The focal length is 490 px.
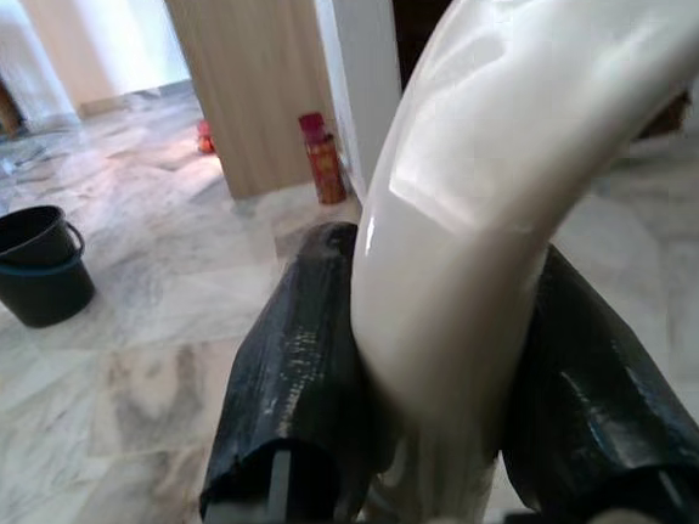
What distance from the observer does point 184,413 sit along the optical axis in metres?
1.07

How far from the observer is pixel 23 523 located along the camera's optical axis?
0.94 meters

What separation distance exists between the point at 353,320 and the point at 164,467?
1.05 m

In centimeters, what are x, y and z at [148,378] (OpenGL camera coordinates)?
(-47.1, -27.3, -117.1)

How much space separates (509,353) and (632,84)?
0.04 m

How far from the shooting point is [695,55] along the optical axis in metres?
0.07

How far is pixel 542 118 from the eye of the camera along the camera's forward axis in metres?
0.08

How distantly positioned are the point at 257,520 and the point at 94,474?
3.597 feet

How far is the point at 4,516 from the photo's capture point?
0.96 meters

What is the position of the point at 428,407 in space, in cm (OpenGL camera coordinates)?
(1.0, -1.8, -6.3)

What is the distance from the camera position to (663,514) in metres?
0.07

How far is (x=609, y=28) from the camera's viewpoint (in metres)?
0.07

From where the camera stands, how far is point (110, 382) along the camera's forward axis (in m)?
1.19

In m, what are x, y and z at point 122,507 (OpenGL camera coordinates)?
(-0.417, -0.450, -0.921)

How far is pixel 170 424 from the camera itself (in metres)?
1.05

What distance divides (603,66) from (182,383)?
118.5 cm
